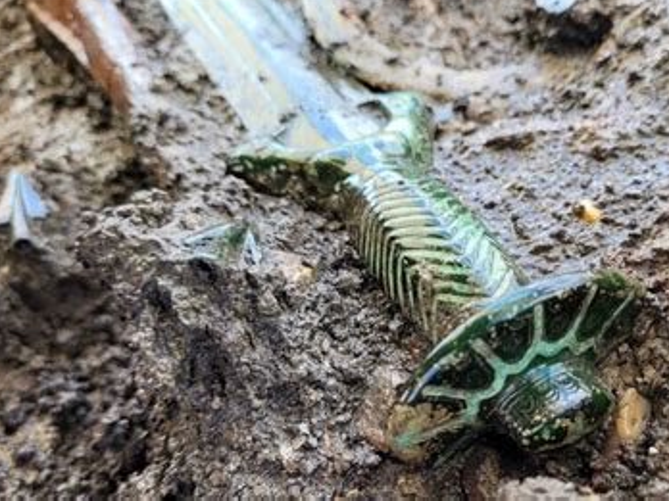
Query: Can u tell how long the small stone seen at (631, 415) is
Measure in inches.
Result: 0.6 inches.
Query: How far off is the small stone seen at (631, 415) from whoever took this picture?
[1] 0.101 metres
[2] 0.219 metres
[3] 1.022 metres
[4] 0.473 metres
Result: 4
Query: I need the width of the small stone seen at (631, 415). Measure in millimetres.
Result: 9 millimetres.
